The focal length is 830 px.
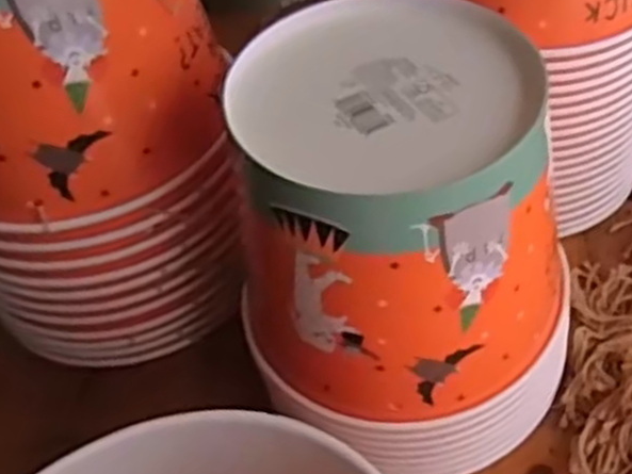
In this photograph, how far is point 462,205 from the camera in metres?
0.306

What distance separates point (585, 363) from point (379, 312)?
15.4 centimetres

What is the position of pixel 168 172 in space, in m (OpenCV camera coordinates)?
(-0.066, -0.033, 0.430)

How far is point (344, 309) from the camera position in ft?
1.127

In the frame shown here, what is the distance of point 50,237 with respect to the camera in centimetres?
42.6

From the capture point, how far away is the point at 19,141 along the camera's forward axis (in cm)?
39.3

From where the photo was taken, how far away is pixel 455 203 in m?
0.305

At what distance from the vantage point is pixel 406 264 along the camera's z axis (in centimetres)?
32.1

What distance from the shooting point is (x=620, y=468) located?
40.0 centimetres

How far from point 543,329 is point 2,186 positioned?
0.251m

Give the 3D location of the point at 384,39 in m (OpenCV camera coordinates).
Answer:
(0.032, -0.088, 0.368)

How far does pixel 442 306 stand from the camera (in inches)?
13.24

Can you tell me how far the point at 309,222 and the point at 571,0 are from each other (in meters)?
0.182

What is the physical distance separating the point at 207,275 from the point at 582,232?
0.741 feet

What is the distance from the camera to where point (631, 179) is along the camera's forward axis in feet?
1.722

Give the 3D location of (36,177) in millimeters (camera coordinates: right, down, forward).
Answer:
(-117, -28, 406)
